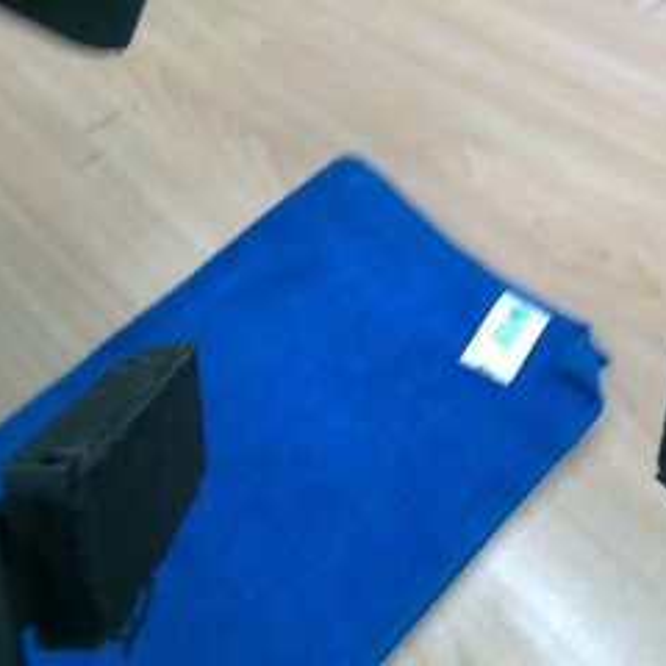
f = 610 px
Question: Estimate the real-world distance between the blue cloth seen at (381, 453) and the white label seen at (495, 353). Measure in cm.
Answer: 5.6

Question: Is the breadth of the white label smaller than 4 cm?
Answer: Yes.

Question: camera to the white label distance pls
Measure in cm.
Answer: 22.2

